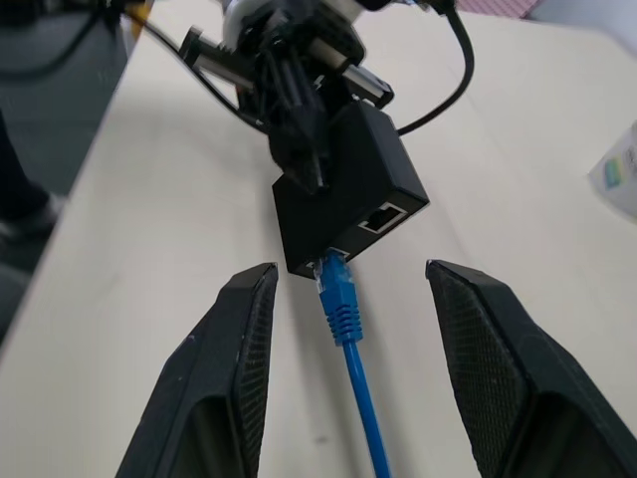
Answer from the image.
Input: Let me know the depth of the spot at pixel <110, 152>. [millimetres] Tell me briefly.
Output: Looking through the camera, the spot at pixel <110, 152> is about 303 mm away.
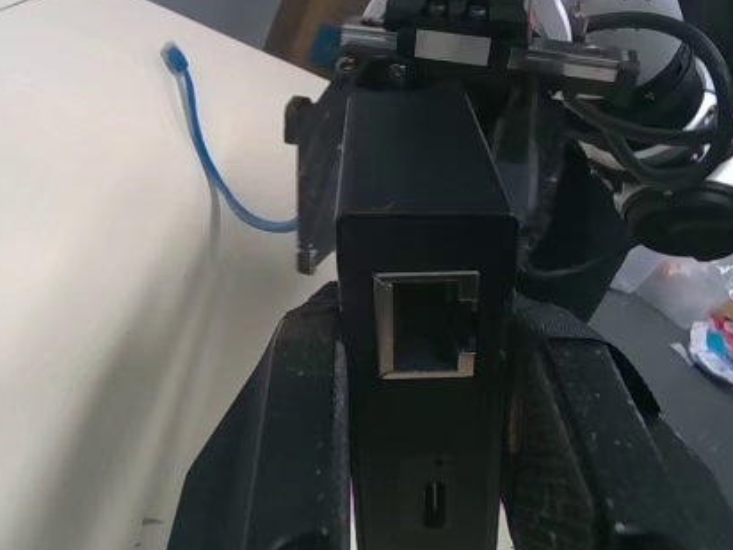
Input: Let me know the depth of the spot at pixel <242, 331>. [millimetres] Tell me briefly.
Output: Looking through the camera, the spot at pixel <242, 331> is about 298 mm away.
